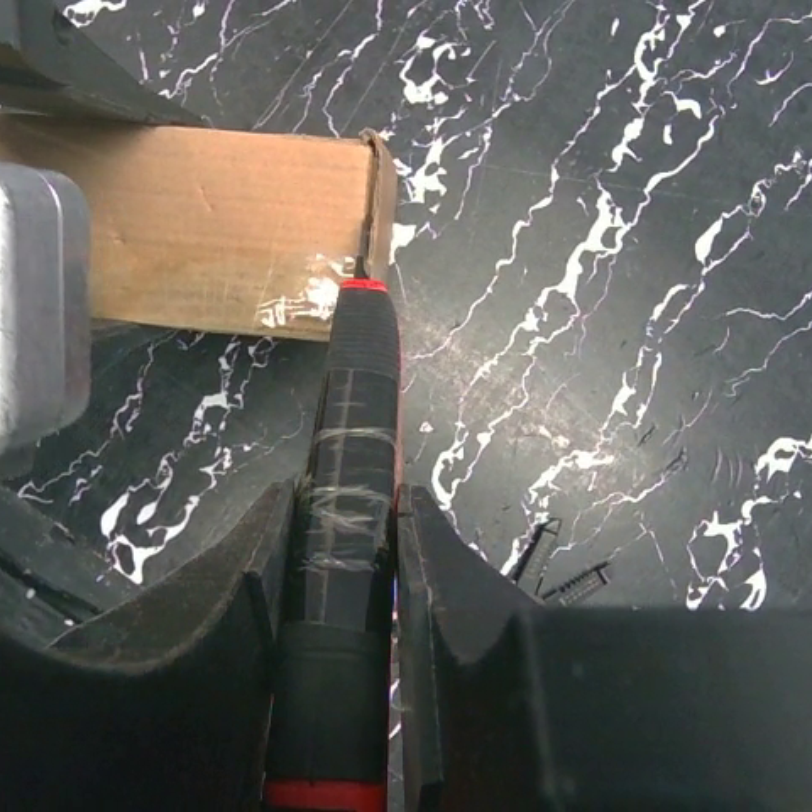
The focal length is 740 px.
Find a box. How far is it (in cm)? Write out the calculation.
Location: (242, 219)
Edge pixels: (182, 327), (193, 127)
Size in the image = √((193 - 182)² + (327 - 127)²) = 200 px
Actual size ≈ 6.0 cm
Depth = focal length × actual size / size in the image = 740 × 6.0 / 200 = 22.2 cm
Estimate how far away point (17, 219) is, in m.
0.10
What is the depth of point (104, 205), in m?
0.23
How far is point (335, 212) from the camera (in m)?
0.22
